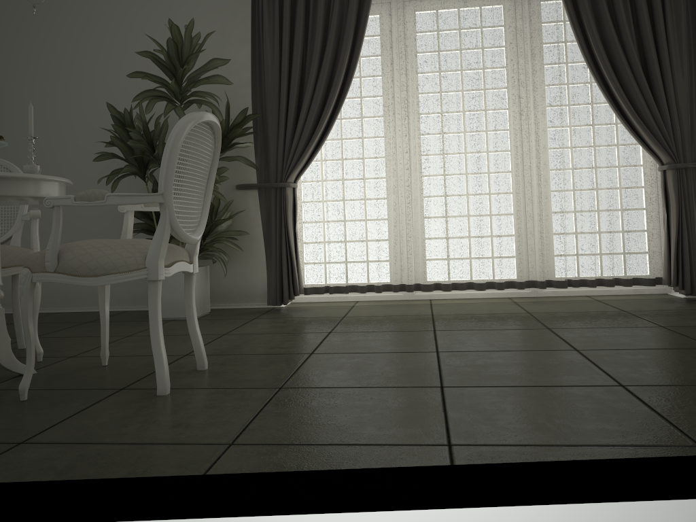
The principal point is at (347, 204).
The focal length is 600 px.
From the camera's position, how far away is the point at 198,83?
13.1 feet

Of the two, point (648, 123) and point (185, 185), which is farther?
point (648, 123)

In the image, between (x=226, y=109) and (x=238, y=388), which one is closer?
(x=238, y=388)

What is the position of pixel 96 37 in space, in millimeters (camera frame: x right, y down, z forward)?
(-2094, -1385, 4990)

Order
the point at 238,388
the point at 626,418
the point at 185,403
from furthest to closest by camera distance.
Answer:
the point at 238,388, the point at 185,403, the point at 626,418

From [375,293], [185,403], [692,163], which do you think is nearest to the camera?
[185,403]

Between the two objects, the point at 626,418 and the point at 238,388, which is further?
the point at 238,388

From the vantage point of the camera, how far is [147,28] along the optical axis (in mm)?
4938

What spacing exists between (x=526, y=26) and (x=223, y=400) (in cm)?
365

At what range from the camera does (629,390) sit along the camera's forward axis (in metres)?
2.00

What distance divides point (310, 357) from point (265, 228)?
1.99 metres

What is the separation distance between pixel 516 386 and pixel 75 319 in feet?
11.5

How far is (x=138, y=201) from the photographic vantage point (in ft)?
7.09

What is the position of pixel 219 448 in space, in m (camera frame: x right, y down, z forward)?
(-0.34, 0.65, 1.60)

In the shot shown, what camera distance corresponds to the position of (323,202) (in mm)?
4684

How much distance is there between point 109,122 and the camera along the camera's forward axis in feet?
16.2

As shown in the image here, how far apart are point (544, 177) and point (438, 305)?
124cm

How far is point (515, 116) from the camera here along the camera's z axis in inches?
175

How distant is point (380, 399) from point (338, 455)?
0.50m

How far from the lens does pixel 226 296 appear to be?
4763 mm

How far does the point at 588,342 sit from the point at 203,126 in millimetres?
2008

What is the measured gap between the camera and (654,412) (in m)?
1.76

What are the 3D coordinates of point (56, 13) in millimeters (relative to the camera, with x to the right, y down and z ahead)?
(-2453, -1605, 5042)
